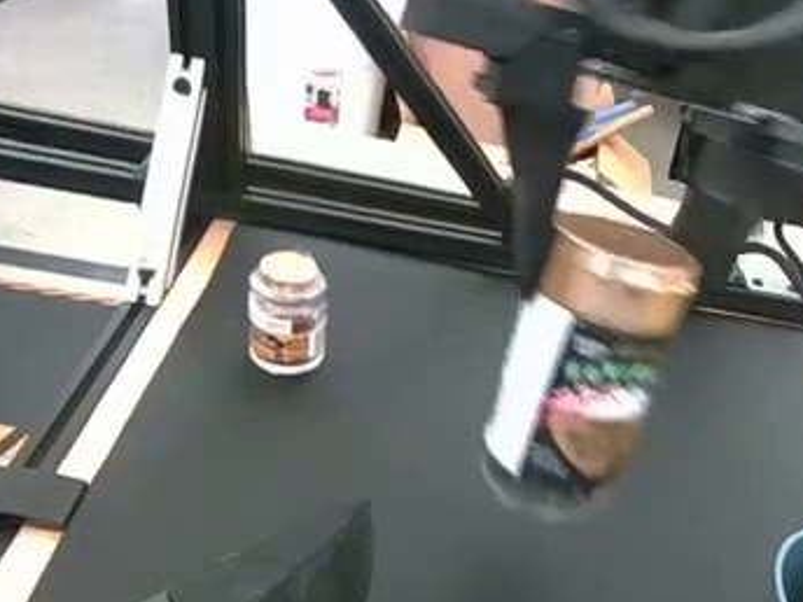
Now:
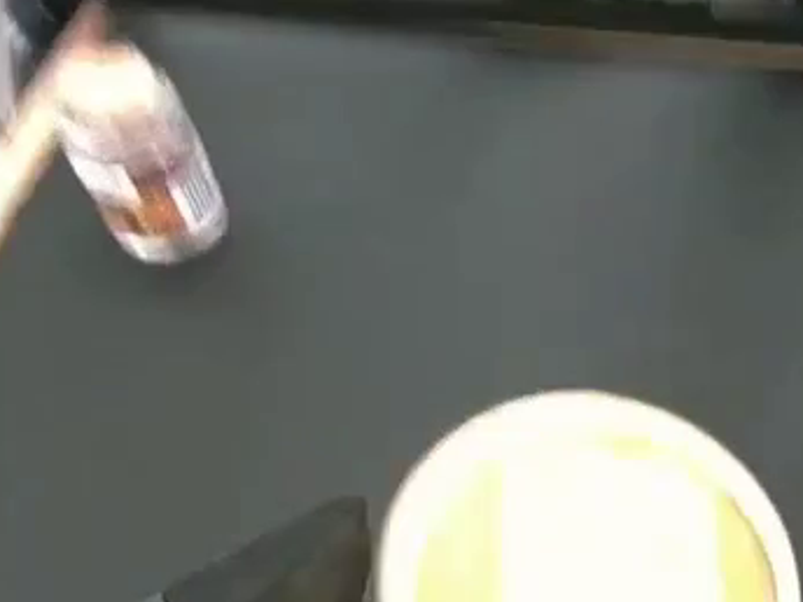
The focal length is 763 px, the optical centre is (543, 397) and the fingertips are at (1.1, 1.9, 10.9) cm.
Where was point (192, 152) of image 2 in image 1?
[323, 313]
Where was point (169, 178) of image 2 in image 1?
[312, 329]
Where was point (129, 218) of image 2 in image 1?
[276, 346]
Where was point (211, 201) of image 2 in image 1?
[321, 343]
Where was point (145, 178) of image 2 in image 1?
[298, 324]
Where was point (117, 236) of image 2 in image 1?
[254, 357]
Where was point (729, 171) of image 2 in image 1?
[637, 358]
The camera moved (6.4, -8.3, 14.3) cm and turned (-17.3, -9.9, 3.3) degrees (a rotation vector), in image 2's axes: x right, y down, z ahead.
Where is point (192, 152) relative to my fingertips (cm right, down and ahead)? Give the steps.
Same point in image 1: (323, 313)
Lens distortion: small
Without the rotation = (323, 313) rotated by (17.3, 9.9, -3.3) degrees = (438, 81)
Shift in x = 438 - 192 = 246 px
Pixels from centre = 438 - 543 = -105 px
Depth = (focal length · move right - pixels from centre · move ahead) / shift = (763 · 6.4 - (-105) · 14.3) / 246 = (4883.2 - (-1501.5)) / 246 = 6384.7 / 246 = 26.0 cm
Right of the camera = (x - centre x) · depth / focal length = (192 - 543) · 26.0 / 763 = -12.0 cm
Down from the camera = (y - centre y) · depth / focal length = (152 - 397) · 26.0 / 763 = -8.3 cm
From the fingertips = (right, down, depth) - fingertips = (-12.0, -8.3, 26.0) - (1.1, 1.9, 10.9) = (-13.1, -10.2, 15.1) cm
Between the fingers? no
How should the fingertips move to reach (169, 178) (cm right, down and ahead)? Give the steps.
Same point in image 1: (312, 329)
Lens distortion: small
Without the rotation = (312, 329) rotated by (17.3, 9.9, -3.3) degrees = (429, 100)
Shift in x = 429 - 169 = 260 px
Pixels from centre = 429 - 543 = -114 px
Depth = (focal length · move right - pixels from centre · move ahead) / shift = (763 · 6.4 - (-114) · 14.3) / 260 = (4883.2 - (-1630.2)) / 260 = 6513.4 / 260 = 25.1 cm
Right of the camera = (x - centre x) · depth / focal length = (169 - 543) · 25.1 / 763 = -12.3 cm
Down from the camera = (y - centre y) · depth / focal length = (178 - 397) · 25.1 / 763 = -7.2 cm
From the fingertips = (right, down, depth) - fingertips = (-12.3, -7.2, 25.1) - (1.1, 1.9, 10.9) = (-13.4, -9.1, 14.2) cm
Between the fingers? no
